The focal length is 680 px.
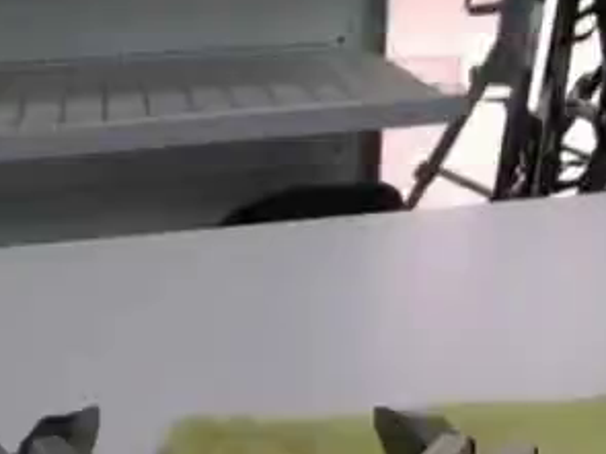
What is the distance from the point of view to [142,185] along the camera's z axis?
1.19 metres

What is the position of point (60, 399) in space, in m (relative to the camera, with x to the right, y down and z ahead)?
(-0.102, 0.073, 0.271)

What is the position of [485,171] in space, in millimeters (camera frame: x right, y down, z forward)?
(337, -103, 1353)

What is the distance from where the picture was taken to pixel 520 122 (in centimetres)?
87.8

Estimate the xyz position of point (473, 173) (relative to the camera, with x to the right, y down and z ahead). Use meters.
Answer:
(0.316, -0.100, 1.362)

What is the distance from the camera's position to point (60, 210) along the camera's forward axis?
3.805ft

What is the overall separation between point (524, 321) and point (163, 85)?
759mm

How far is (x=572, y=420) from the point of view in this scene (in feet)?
0.92

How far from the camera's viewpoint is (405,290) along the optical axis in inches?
14.37

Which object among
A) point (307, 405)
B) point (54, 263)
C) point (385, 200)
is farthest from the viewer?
point (385, 200)

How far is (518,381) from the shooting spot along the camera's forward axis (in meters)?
0.30

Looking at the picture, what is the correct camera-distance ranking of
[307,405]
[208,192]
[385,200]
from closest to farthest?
[307,405]
[385,200]
[208,192]

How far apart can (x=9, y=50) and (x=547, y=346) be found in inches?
39.79

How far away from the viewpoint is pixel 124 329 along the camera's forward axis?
1.049 feet

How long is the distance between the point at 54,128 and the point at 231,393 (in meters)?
0.64

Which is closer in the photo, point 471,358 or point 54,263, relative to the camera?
point 471,358

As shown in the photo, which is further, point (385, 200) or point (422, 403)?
point (385, 200)

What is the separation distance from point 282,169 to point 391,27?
0.32 meters

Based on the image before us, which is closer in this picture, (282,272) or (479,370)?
(479,370)

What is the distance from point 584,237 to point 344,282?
0.16m

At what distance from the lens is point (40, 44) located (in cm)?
107.8

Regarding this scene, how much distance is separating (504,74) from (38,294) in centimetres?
105.1

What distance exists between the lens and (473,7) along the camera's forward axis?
123.9 cm
